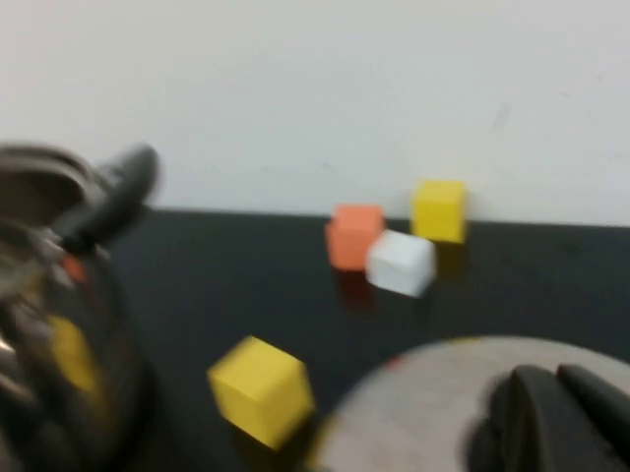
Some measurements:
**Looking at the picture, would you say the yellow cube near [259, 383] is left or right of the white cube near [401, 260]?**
Left

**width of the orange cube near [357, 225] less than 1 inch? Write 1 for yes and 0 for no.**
0

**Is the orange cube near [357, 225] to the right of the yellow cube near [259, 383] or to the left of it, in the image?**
Right

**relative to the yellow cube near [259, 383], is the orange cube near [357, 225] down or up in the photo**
Up

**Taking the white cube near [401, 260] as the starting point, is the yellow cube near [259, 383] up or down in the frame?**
Down

